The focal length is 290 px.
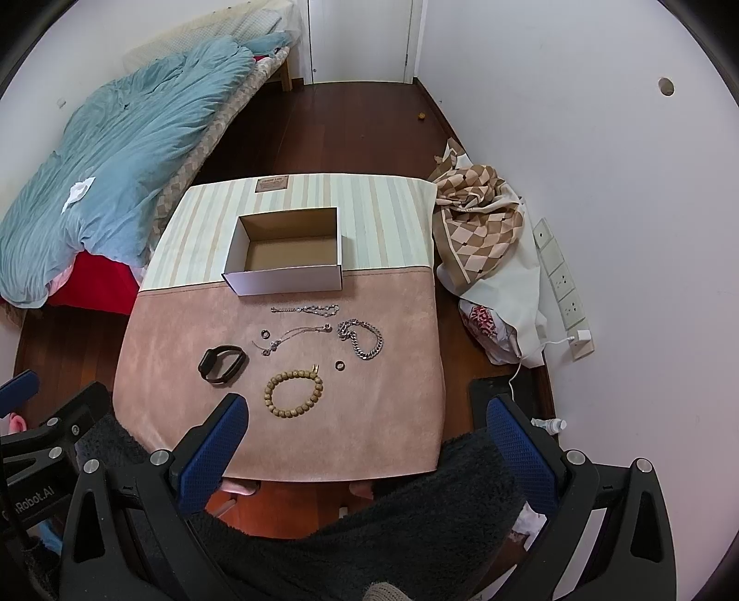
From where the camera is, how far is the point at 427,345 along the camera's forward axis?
413 mm

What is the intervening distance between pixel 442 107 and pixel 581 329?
1593mm

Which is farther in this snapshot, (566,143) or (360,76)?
(360,76)

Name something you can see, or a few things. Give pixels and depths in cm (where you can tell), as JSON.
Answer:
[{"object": "wooden bead bracelet", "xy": [293, 387]}, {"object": "checkered cloth", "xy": [480, 227], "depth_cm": 82.7}, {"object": "black wristband", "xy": [221, 364], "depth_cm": 38.7}, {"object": "chunky silver chain bracelet", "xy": [363, 340]}]

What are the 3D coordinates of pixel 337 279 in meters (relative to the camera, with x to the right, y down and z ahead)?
(-0.043, -0.051, 0.417)

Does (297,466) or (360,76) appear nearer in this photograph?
(297,466)

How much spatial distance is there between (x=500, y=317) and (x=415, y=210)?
1.238ft

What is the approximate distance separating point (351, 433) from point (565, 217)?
77.1 centimetres

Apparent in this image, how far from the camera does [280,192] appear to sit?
0.54 meters

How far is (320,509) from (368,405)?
1.714 ft

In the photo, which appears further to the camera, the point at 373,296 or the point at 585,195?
the point at 585,195

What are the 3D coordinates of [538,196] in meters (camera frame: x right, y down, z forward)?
(0.549, -0.377, 0.737)

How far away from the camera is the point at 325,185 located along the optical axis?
21.77 inches

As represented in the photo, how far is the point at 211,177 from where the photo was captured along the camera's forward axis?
1.22 m

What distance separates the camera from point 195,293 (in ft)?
1.43

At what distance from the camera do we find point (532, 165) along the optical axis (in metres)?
0.73

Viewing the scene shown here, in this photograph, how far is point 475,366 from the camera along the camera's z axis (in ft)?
2.76

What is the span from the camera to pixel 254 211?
520 millimetres
